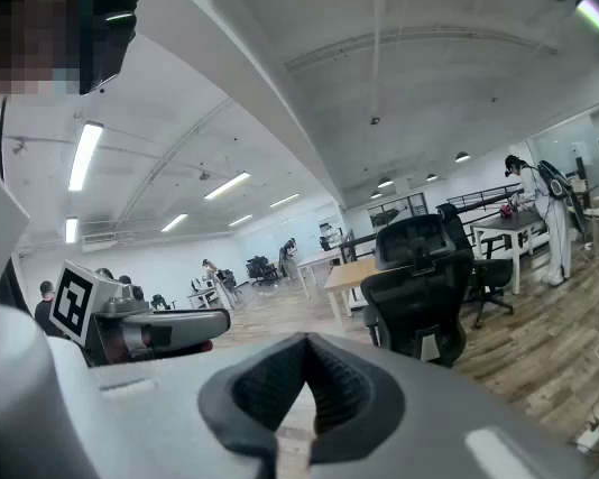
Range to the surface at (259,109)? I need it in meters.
About 0.987 meters.
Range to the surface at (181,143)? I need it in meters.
About 2.338 meters.
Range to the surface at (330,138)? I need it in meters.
About 3.974 meters.
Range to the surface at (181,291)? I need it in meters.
About 5.232 meters.
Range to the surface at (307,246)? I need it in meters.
About 6.544 meters.
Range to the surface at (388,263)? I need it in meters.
About 0.646 meters.
